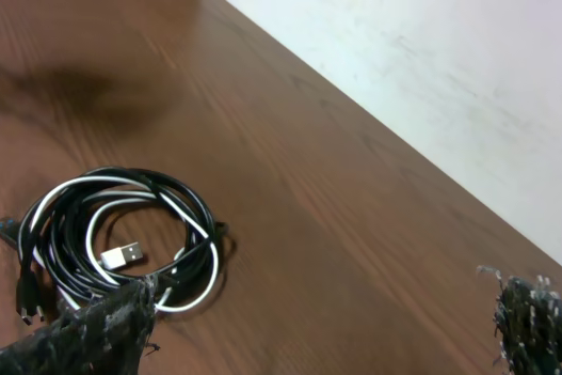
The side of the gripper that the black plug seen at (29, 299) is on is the left.
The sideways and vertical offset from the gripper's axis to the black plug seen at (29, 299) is 177 mm to the left and 76 mm down.
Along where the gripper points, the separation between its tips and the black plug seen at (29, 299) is 89 mm.
